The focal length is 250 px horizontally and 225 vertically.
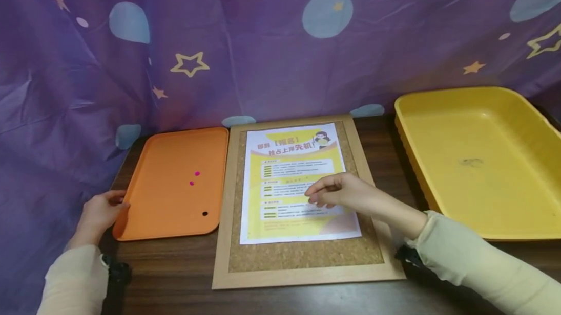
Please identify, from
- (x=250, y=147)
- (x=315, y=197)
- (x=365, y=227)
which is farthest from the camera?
(x=250, y=147)

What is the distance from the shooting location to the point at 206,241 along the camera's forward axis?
47.1 centimetres

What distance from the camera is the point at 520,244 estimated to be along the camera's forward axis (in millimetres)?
405

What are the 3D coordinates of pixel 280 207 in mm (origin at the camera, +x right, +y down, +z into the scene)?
(0, 106, 479)

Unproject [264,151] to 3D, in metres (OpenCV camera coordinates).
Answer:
(-0.036, -0.015, 0.572)

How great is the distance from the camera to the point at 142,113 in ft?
1.96

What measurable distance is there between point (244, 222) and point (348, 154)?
0.868 ft

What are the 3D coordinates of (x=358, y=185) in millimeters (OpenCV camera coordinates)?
(110, 43, 356)

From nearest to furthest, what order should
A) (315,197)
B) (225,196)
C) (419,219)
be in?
(419,219) < (315,197) < (225,196)

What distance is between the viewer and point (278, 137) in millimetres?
596

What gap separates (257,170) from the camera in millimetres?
539

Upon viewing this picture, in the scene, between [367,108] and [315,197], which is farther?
[367,108]

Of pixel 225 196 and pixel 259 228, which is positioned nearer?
pixel 259 228

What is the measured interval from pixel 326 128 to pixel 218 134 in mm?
268

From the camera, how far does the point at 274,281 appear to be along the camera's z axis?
0.40 m

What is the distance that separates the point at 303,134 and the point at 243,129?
0.498ft

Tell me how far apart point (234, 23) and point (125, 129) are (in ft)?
1.32

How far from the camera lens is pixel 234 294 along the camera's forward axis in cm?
40.7

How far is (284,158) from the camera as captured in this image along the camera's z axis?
0.55m

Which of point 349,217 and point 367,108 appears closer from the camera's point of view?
point 349,217

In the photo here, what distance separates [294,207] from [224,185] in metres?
0.16

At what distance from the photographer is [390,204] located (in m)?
0.33

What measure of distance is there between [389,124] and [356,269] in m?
0.36
